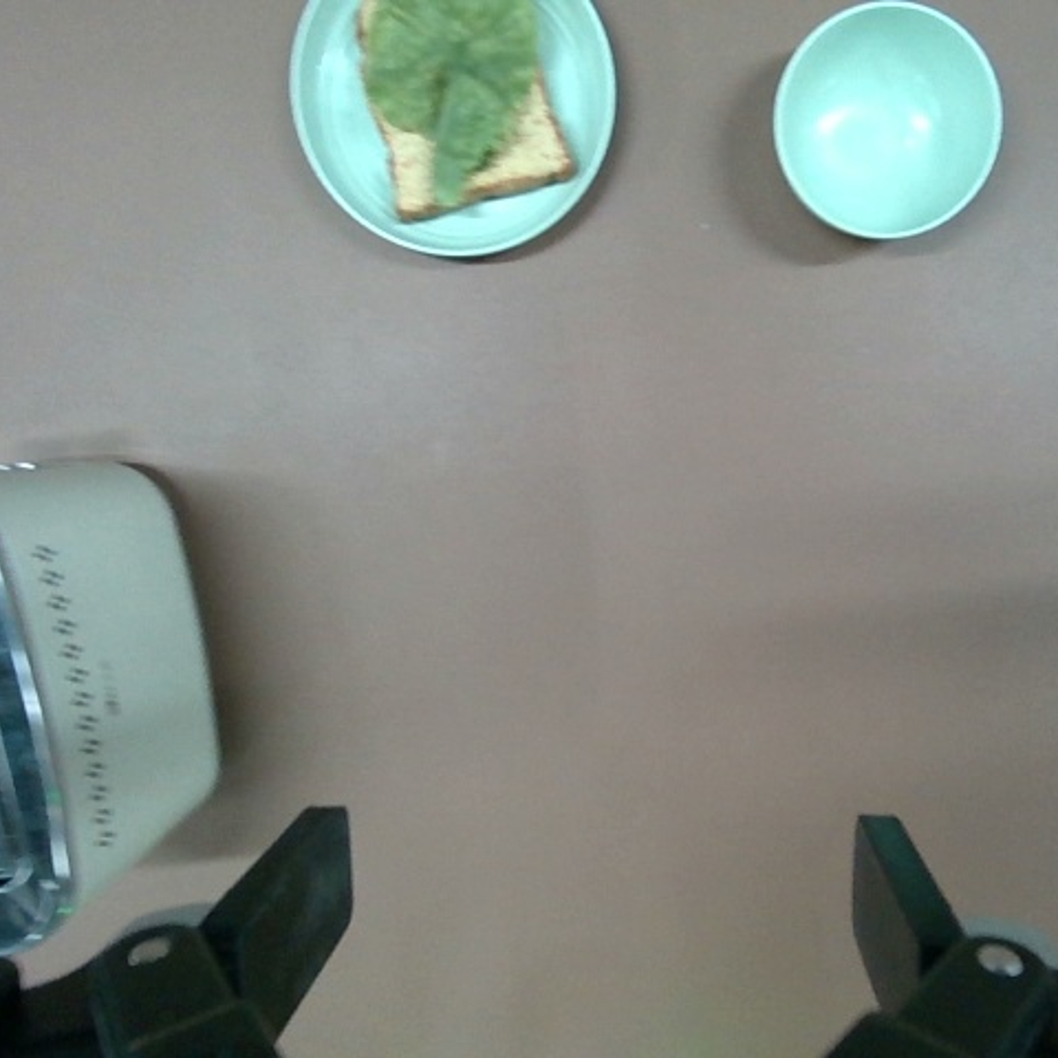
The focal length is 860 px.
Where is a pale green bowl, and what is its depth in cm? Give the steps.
Location: (887, 111)
Edge pixels: (774, 121), (1001, 121)
Size in the image = 1001 - 774 = 227 px
Real size ≈ 13.7 cm
Depth = focal length * real size / size in the image = 860 * 13.7 / 227 = 51.9 cm
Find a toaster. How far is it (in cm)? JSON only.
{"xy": [80, 732], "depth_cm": 44.4}
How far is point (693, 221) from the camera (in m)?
0.560
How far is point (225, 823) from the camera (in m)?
0.610
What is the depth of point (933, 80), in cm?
52.6
